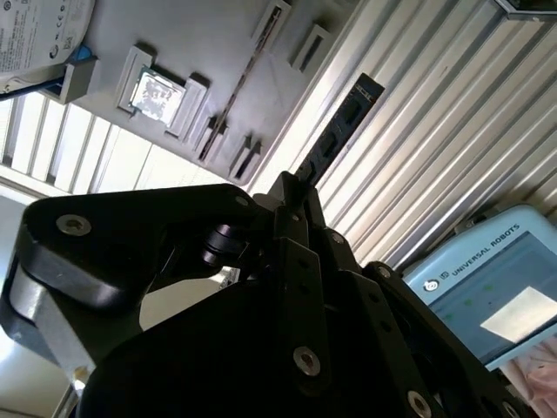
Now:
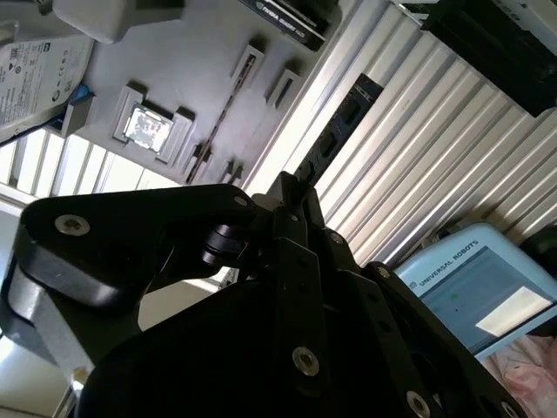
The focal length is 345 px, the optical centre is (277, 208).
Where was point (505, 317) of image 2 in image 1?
[541, 311]
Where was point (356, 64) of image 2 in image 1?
[391, 24]
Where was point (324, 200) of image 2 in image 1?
[348, 181]
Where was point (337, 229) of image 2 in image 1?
[361, 214]
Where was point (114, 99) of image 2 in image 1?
[120, 63]
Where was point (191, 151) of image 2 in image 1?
[204, 123]
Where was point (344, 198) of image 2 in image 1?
[370, 179]
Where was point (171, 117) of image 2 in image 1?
[184, 84]
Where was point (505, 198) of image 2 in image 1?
[547, 179]
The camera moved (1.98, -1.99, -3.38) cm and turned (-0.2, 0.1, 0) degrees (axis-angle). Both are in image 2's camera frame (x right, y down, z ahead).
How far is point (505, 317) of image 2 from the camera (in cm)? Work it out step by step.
In image 1: (541, 311)
Lens distortion: small
Without the rotation = (541, 311) rotated by (0.2, -0.1, 0) degrees = (540, 310)
Disparity in x = 540 − 505 = 35 px
Pixels from centre = 540 − 277 = 263 px
Depth = (focal length × move right − pixels from centre × move ahead) / disparity = (345 × 1.98 − 263 × (-3.38)) / 35 = (683.1 − (-888.94)) / 35 = 1572.04 / 35 = 44.9 cm
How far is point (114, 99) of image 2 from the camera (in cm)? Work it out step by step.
In image 1: (120, 63)
Lens distortion: small
Without the rotation = (120, 63) rotated by (0.2, -0.1, 0) degrees = (119, 61)
Disparity in y = 61 − 99 = -38 px
Pixels from centre = 61 − 208 = -147 px
Depth = (focal length × move down − pixels from centre × move ahead) / disparity = (345 × (-1.99) − (-147) × (-3.38)) / (-38) = (-686.55 − 496.86) / (-38) = -1183.41 / (-38) = 31.1 cm
